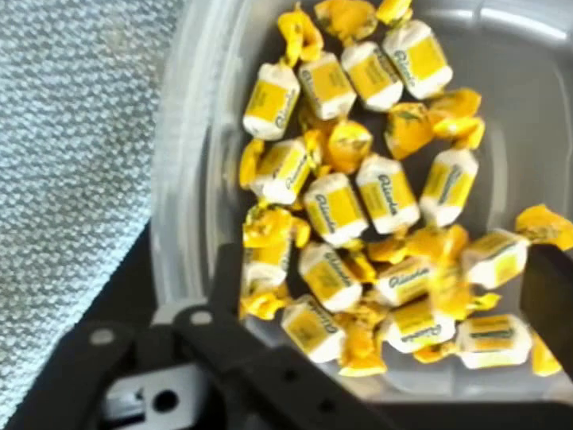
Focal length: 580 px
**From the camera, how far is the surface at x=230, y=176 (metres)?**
0.203 m

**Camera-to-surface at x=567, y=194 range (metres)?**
0.214 m

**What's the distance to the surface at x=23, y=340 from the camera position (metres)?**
0.203 m

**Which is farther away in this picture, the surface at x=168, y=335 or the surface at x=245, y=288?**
the surface at x=245, y=288

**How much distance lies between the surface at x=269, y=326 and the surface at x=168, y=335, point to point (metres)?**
0.092 m

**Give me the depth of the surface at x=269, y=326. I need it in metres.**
0.208 m

